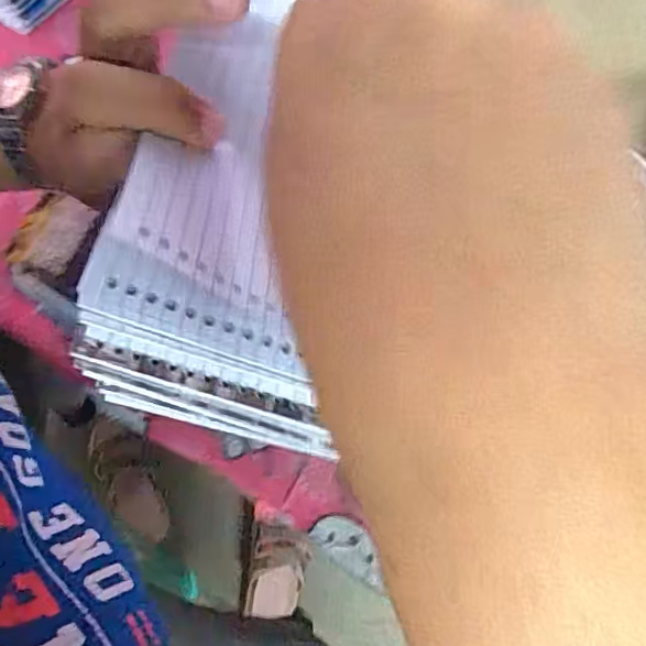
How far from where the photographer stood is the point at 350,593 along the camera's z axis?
47.80 inches

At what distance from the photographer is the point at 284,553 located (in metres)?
1.168

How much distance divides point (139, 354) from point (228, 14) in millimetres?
109

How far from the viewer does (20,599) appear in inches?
9.93

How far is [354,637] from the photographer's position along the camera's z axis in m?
1.196

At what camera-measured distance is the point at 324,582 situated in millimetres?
1227

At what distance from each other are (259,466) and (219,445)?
0.042 m

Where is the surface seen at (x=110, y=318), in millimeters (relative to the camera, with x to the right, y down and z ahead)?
(-67, -2, 190)

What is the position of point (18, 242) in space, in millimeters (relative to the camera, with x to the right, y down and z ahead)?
(-236, -62, 453)

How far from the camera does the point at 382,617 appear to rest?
1193 millimetres

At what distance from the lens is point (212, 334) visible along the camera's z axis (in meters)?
0.195

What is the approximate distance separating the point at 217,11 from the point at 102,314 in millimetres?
97

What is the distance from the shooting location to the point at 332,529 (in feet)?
1.924

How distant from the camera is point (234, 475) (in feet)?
1.920

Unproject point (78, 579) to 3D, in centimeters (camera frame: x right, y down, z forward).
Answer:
(-11.4, 11.8, 28.5)

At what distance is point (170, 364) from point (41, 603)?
0.138 meters

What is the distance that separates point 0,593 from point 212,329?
5.93 inches
